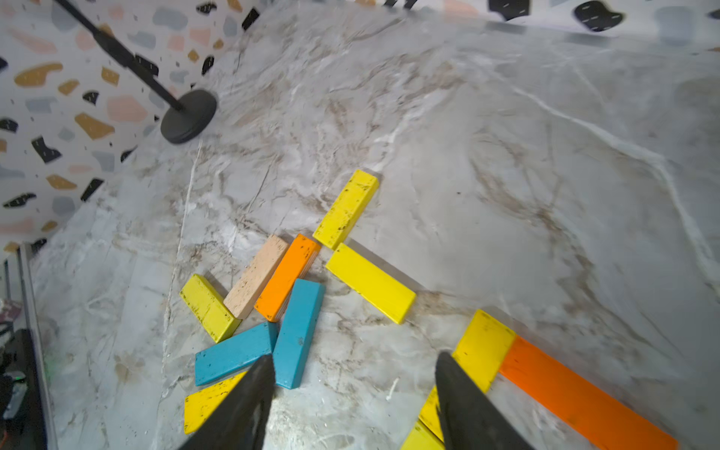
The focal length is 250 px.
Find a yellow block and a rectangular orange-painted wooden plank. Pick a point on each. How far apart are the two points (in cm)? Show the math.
Yellow block: pixel (341, 218), depth ≈ 27.2 cm
Rectangular orange-painted wooden plank: pixel (581, 405), depth ≈ 16.3 cm
Gap across the image ≈ 19.8 cm
Depth gap = 27.2 - 16.3 = 10.9 cm
Straight-line distance = √(gap across the image² + depth gap²) = √(19.8² + 10.9²) = 22.6 cm
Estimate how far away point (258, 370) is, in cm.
8.3
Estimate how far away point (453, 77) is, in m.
0.320
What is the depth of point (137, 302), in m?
0.339
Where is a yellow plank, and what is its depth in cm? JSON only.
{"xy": [486, 341], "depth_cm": 19.1}
